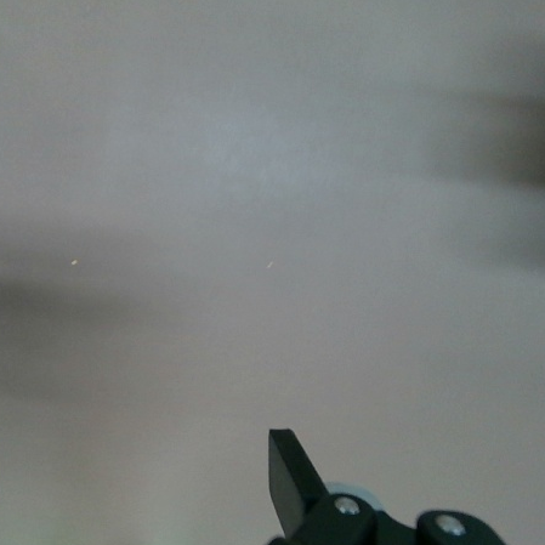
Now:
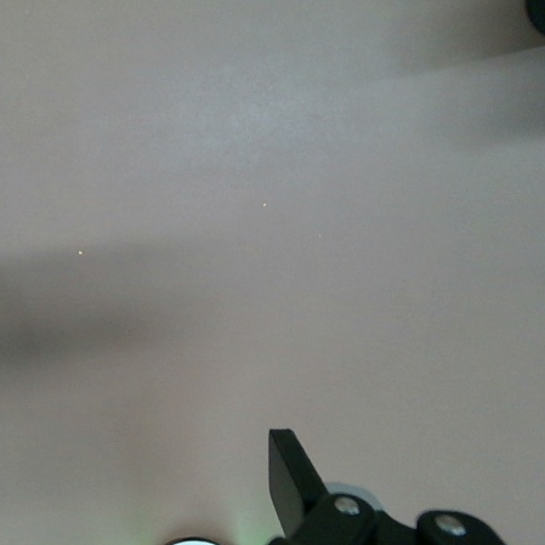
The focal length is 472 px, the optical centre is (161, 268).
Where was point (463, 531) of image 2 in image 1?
on the gripper
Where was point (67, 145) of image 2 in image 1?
[90, 151]
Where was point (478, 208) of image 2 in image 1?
[470, 322]
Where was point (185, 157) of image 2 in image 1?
[205, 196]
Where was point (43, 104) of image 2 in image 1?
[77, 105]
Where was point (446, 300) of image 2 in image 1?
[416, 401]
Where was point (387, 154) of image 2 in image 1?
[400, 248]
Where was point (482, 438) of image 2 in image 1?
hidden
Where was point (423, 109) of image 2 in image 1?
[444, 215]
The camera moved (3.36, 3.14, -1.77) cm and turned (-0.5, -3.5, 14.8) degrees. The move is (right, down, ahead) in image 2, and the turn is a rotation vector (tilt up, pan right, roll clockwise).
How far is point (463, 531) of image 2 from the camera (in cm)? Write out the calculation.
Same point in image 1: it moves with the camera, so can't triangulate
Depth by eye ≈ 9.3 cm
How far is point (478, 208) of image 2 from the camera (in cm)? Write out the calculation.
Same point in image 1: (470, 322)
Lens distortion: small
Without the rotation = (470, 322) rotated by (0.5, 3.5, -14.8) degrees = (516, 232)
Shift in x = 516 - 478 = 38 px
Pixels from centre = 516 - 161 = 355 px
Depth = (focal length × move right - pixels from centre × move ahead) / shift = (472 × 3.36 - 355 × (-1.77)) / 38 = (1585.92 - (-628.35)) / 38 = 2214.27 / 38 = 58.3 cm
